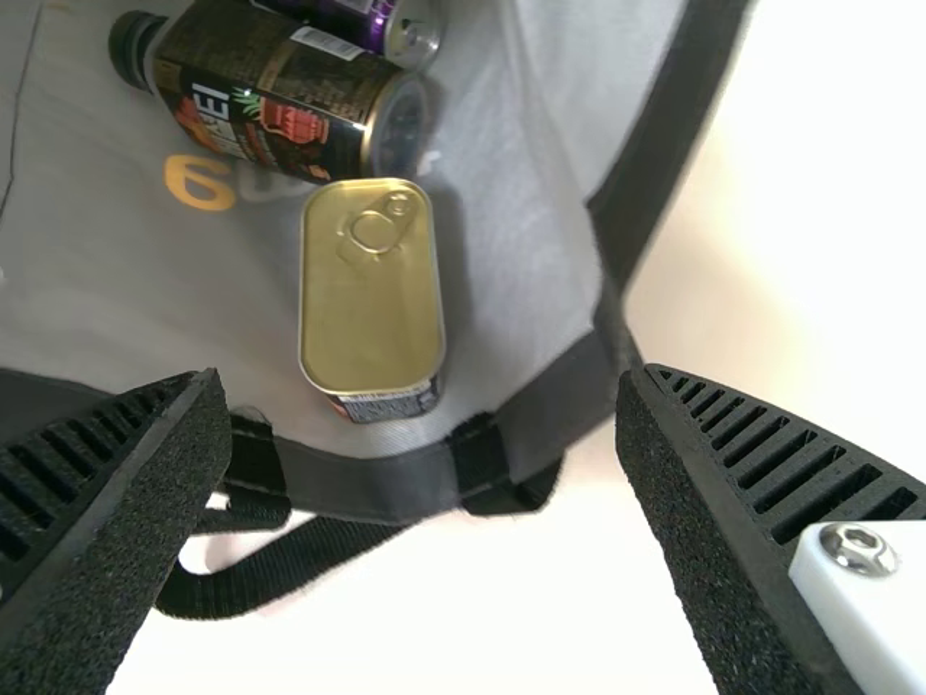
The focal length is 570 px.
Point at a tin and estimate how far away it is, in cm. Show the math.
Pixel: (374, 290)
Edge pixels: (371, 178), (371, 422)
Apparent span = 422 - 178 = 244 px
Real span: about 10.7 cm
Depth = focal length * real span / apparent span = 570 * 10.7 / 244 = 25.0 cm
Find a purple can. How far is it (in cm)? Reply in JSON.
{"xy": [392, 22], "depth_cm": 28.0}
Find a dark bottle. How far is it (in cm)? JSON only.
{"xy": [275, 93], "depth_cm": 25.6}
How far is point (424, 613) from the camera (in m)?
0.231
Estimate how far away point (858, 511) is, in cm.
7.0
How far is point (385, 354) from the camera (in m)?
0.222
